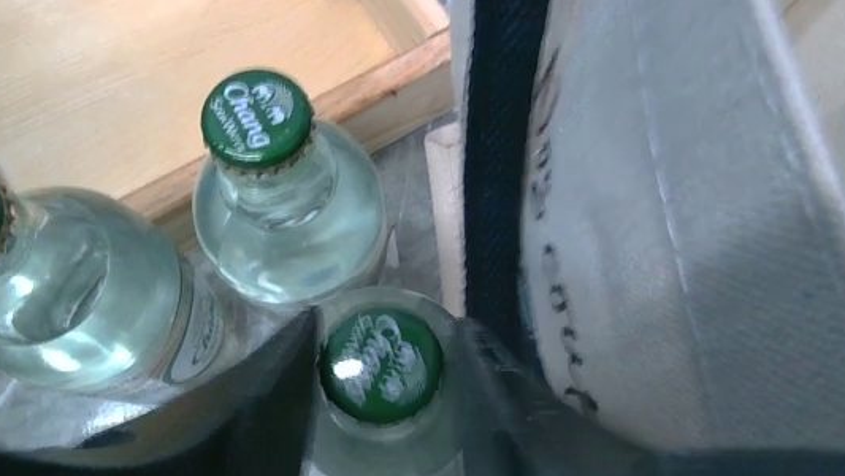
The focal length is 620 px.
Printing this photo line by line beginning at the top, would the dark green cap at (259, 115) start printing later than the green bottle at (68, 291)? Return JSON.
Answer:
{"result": "no"}
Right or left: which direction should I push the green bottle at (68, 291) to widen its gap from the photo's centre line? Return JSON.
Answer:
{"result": "left"}
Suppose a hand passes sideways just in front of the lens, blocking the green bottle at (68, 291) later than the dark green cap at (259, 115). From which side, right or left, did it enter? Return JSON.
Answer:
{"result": "right"}
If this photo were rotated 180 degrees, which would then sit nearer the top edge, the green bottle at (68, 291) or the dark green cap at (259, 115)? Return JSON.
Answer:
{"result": "the green bottle"}
